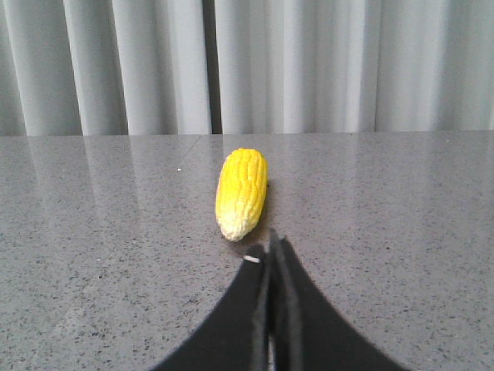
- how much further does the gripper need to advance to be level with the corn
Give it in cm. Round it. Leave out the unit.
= 24
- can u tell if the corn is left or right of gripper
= left
